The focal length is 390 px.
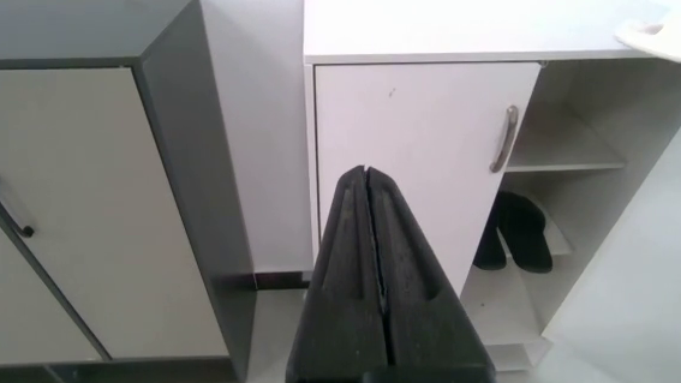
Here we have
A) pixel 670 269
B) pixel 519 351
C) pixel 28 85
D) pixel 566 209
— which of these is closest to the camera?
pixel 28 85

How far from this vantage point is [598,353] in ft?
2.614

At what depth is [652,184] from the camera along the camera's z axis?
1.920ft

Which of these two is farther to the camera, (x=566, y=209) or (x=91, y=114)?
(x=566, y=209)

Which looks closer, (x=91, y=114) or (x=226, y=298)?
(x=91, y=114)

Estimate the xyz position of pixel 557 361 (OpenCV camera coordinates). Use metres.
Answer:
(0.534, 0.421, 0.981)

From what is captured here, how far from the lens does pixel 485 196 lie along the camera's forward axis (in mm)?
561

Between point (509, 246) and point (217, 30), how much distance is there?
66.7cm

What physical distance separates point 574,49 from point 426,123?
172 mm

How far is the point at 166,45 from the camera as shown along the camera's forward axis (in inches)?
18.95

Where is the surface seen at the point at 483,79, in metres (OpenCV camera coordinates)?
(0.158, -0.124, 0.447)

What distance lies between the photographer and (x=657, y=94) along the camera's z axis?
1.885 feet

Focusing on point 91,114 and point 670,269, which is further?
point 670,269

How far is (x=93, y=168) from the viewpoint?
1.589 ft

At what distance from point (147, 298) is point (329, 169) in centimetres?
40.5

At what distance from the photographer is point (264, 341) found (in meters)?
1.005

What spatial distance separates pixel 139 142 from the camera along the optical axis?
462 millimetres

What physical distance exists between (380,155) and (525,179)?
21.45 inches

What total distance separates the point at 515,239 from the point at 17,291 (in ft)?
2.922

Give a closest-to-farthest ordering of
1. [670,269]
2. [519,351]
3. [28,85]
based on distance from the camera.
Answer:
[28,85], [670,269], [519,351]

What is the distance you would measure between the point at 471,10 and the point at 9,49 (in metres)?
0.560

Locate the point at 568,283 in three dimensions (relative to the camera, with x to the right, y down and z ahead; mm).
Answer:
(439, 179, 773)

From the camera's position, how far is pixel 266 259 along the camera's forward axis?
41.37 inches
